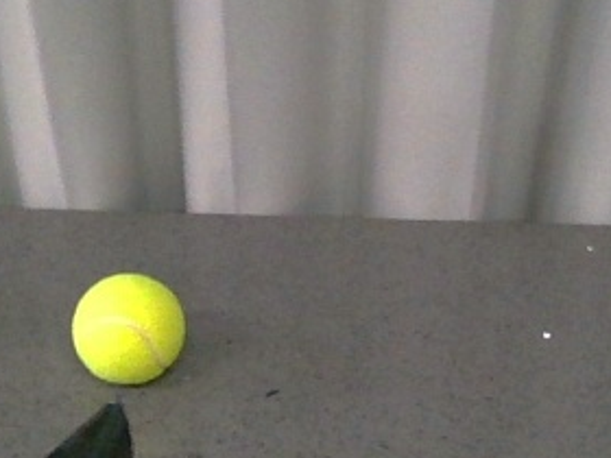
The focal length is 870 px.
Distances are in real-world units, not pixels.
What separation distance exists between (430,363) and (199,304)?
0.170 m

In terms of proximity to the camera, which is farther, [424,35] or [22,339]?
[424,35]

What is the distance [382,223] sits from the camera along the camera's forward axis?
0.734 meters

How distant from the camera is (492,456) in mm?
492

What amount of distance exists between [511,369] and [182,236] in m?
0.289

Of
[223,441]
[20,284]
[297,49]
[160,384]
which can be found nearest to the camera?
[223,441]

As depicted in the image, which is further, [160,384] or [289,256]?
[289,256]

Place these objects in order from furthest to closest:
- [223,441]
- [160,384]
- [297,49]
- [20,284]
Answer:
[297,49]
[20,284]
[160,384]
[223,441]

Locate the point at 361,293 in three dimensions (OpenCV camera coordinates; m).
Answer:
(0.041, 0.047, 0.639)

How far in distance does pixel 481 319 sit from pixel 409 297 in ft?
0.180

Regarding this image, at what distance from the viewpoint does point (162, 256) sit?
681mm

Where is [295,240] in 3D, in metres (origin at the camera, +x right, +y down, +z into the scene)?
(-0.008, 0.010, 0.706)

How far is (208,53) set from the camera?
2.233 feet

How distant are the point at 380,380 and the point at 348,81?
0.930 ft

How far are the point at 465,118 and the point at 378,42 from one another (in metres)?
0.094

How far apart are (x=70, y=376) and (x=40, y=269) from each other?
137mm

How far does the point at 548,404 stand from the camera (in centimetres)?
53.4

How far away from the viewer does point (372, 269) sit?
0.670 metres

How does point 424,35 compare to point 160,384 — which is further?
point 424,35

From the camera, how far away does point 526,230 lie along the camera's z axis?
72.6cm

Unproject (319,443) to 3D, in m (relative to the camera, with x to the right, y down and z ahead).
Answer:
(0.008, 0.124, 0.499)

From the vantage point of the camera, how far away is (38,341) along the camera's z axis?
58.3cm

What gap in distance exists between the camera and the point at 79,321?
0.524m
